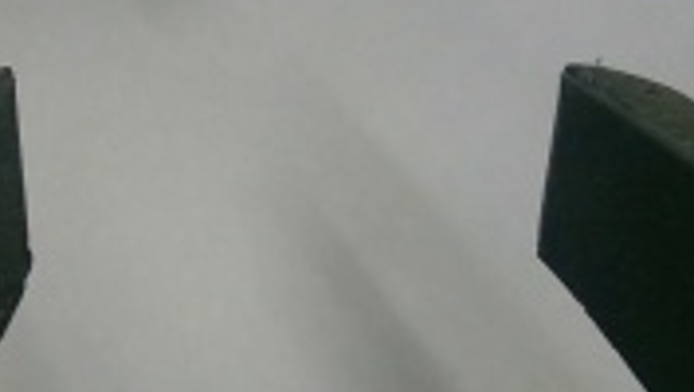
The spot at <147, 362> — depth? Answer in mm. approx. 165 millimeters
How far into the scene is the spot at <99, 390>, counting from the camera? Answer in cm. approx. 16.3 centimeters
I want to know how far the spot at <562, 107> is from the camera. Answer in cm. approx. 10.4 centimeters
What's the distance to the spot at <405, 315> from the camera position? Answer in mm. approx. 166 millimeters
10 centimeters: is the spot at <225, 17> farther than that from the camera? yes
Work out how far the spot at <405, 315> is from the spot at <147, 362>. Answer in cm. approx. 5.1 centimeters
